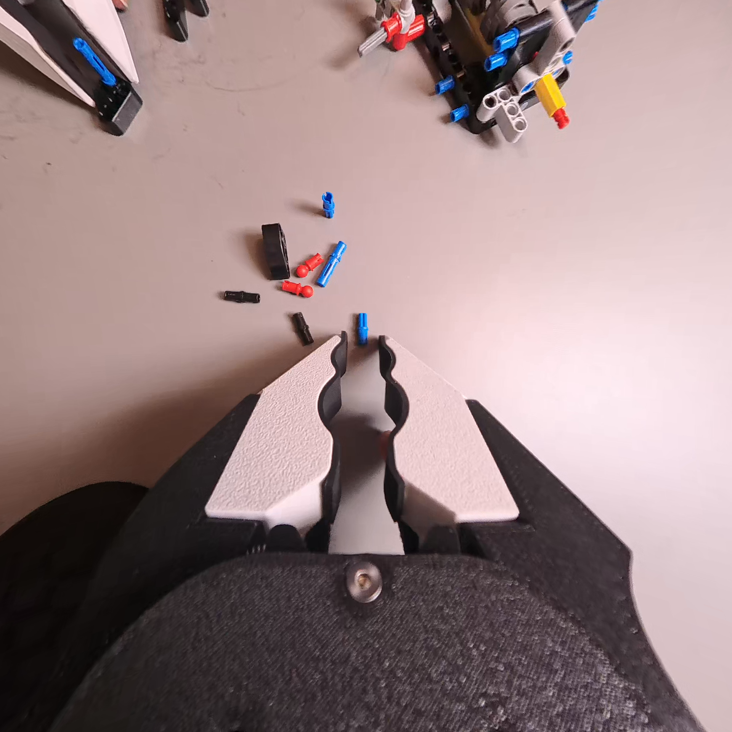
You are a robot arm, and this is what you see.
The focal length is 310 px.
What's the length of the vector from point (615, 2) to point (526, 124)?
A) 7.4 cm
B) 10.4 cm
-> B
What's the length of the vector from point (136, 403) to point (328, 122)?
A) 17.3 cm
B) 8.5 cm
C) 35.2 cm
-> A
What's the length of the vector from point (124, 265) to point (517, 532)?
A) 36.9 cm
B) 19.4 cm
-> B
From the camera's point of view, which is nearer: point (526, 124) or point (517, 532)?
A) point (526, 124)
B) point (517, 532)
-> B
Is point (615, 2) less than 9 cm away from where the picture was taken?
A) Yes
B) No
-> B
